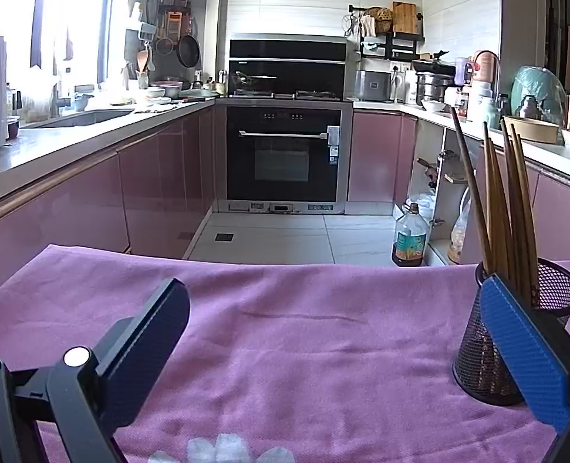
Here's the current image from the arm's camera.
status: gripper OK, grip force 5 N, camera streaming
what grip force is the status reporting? The reported grip force is 5 N.
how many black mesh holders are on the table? There is one black mesh holder on the table.
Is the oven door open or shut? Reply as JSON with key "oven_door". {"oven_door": "shut"}
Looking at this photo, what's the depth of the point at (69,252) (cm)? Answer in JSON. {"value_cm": 40.3}
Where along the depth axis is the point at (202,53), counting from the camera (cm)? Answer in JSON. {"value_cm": 253.7}
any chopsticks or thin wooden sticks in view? Yes, on the right.
